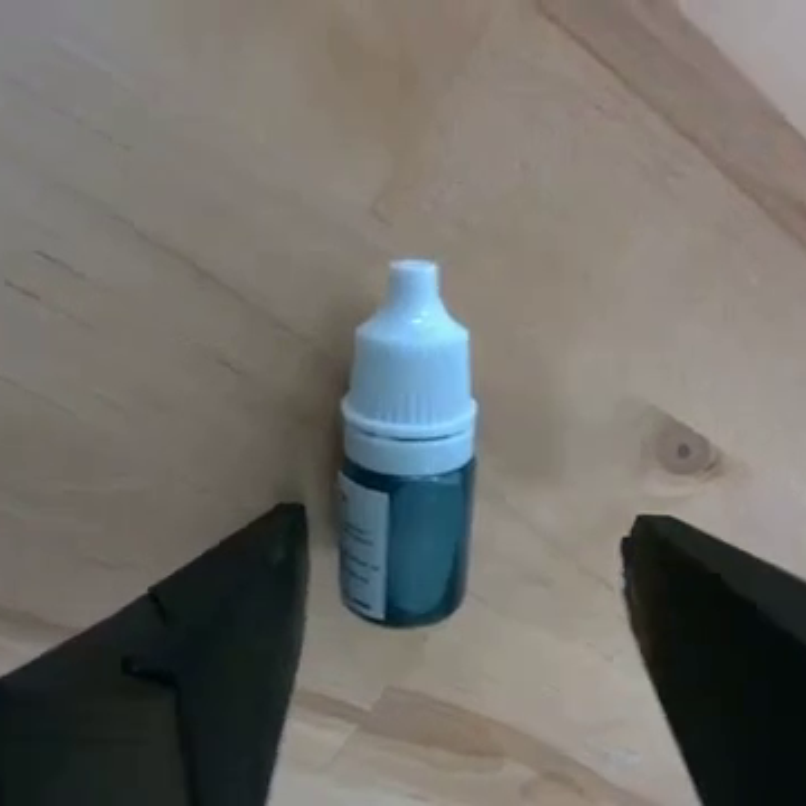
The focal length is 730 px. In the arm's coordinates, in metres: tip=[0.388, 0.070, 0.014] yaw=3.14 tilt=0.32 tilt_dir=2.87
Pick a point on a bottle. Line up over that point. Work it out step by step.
Bottle: pixel (410, 406)
Spot straight below the gripper: (472, 536)
Offset right in the image: about -0.010 m
Offset up in the image: about 0.024 m
Image right, in the arm's axes = (cos(yaw), sin(yaw)) = (cos(3.14), sin(3.14)) = (-1.000, 0.002)
Image up, in the arm's axes = (-sin(yaw), cos(yaw)) = (-0.002, -1.000)
Move = offset right * image right + offset up * image up = -0.010 * (-1.000, 0.002) + 0.024 * (-0.002, -1.000) = (0.010, -0.024) m
Target = tip + move = (0.388, 0.070) + (0.010, -0.024) = (0.398, 0.046) m
Distance to move = sqrt(0.010^2 + (-0.024)^2) = 0.026 m
Already lined up (within 0.02 m)? 0.026 >= 0.02, so no
